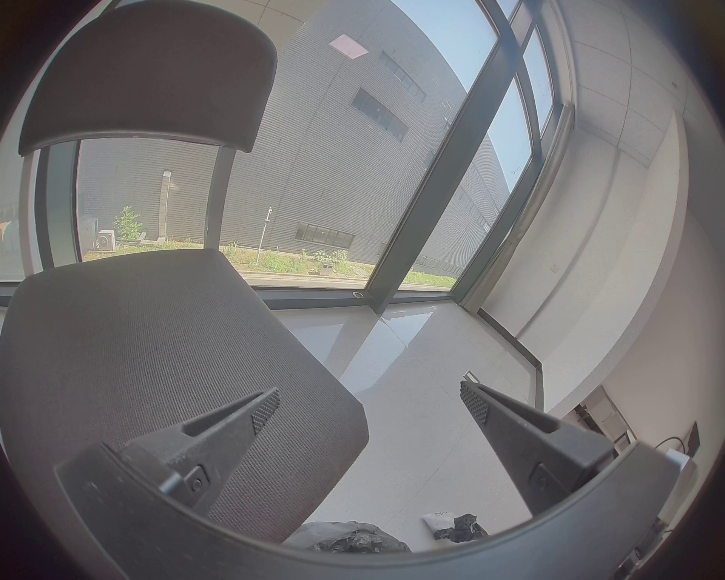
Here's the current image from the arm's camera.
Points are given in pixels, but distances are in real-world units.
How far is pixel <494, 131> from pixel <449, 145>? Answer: Roughly 637 mm.
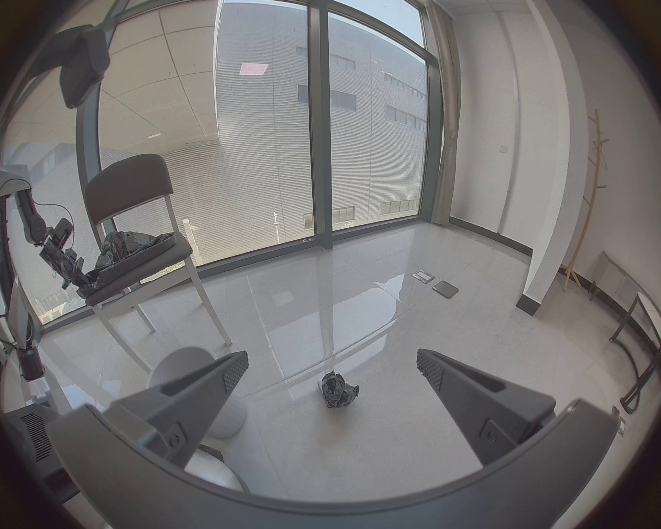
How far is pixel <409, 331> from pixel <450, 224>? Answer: Roughly 2042 mm.
